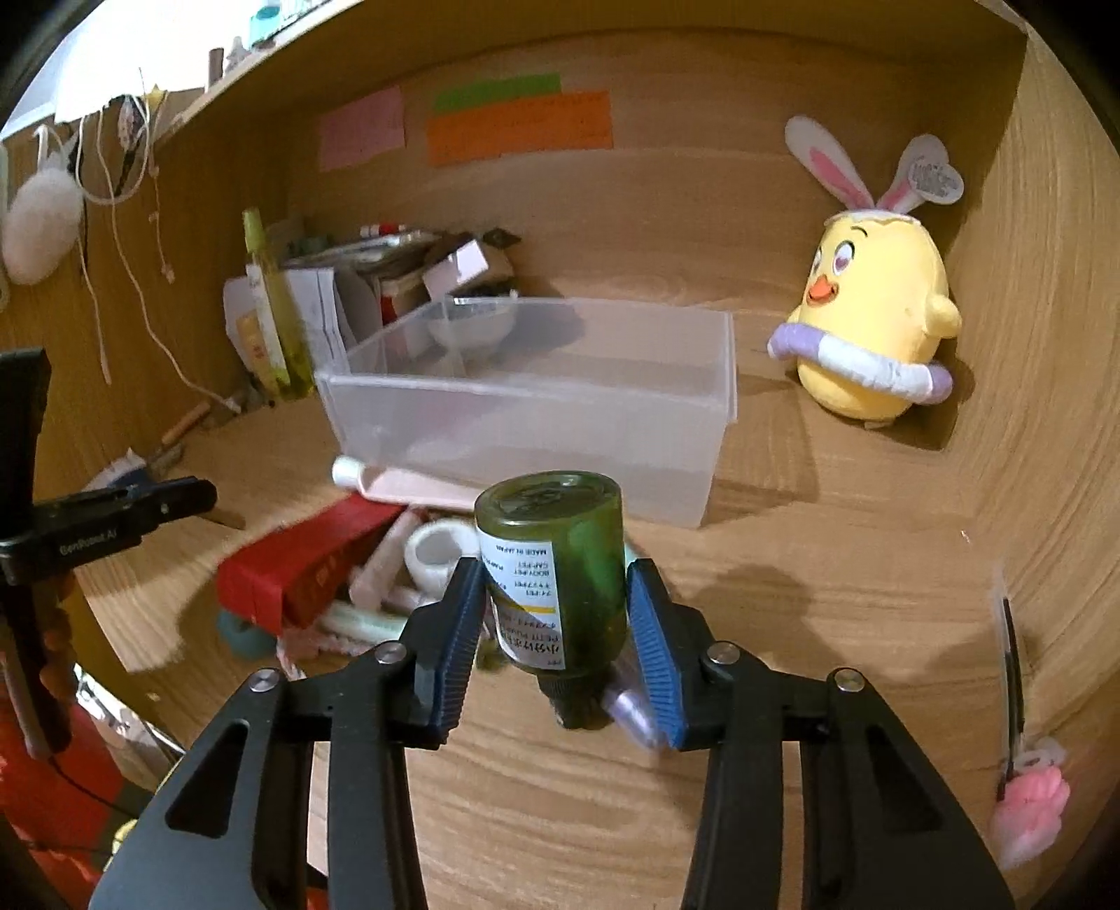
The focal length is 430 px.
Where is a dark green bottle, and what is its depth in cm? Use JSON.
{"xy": [550, 532], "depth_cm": 9.8}
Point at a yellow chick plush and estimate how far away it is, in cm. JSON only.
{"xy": [869, 323], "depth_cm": 23.2}
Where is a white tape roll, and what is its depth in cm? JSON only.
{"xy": [433, 551], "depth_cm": 20.4}
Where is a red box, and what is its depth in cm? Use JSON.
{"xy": [281, 579], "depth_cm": 15.9}
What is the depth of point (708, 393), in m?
0.34
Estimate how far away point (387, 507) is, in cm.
24.8
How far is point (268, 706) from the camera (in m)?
0.06
